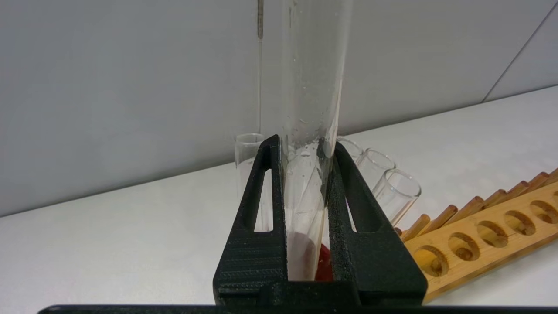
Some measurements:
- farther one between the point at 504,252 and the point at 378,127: the point at 378,127
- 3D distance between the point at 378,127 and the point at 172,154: 290mm
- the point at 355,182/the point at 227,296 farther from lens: the point at 355,182
